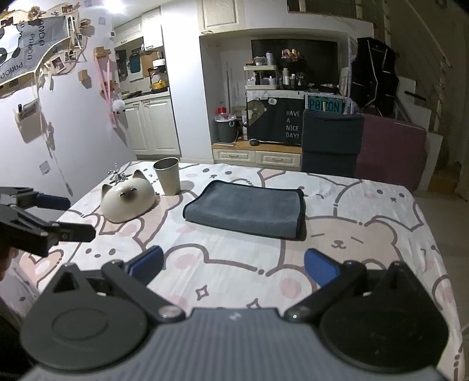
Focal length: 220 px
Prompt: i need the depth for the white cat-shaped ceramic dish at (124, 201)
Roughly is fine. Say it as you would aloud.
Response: Fifty-six centimetres.

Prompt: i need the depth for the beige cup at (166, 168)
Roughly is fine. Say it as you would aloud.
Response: Sixty-one centimetres.

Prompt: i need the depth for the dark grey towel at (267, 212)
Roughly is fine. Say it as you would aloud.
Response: Fifty-five centimetres.

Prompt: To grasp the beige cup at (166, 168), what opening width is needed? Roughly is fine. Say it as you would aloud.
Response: Seven centimetres.

